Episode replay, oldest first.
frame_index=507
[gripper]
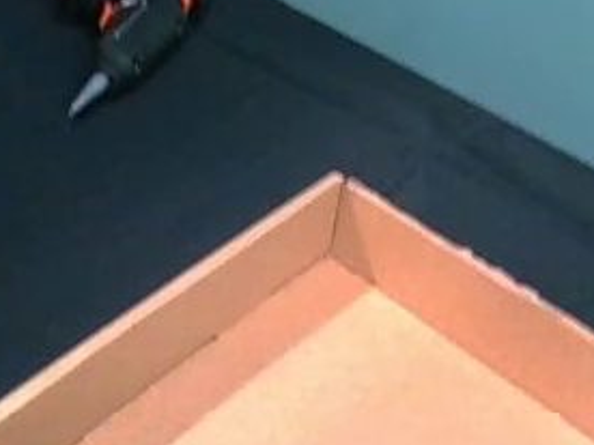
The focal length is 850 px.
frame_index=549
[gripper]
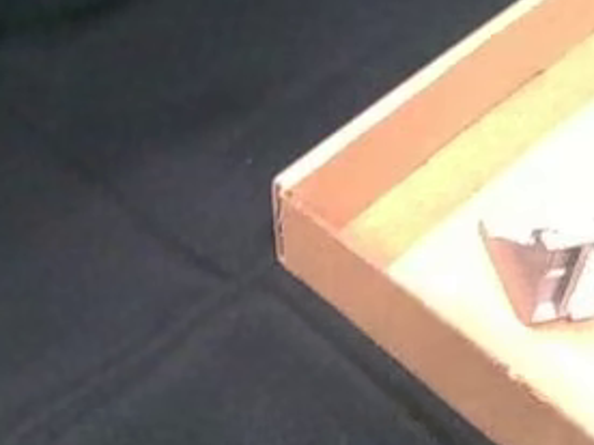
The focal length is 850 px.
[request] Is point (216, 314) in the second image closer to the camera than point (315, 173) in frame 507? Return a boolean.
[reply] true
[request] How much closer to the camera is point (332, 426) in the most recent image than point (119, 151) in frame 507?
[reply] 13.5 centimetres
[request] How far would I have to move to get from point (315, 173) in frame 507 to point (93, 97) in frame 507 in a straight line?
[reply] about 11.1 centimetres
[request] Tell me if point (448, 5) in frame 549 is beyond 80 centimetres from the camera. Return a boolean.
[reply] false
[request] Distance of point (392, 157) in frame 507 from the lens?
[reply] about 40.2 centimetres
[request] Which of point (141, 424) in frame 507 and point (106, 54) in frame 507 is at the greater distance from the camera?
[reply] point (106, 54) in frame 507
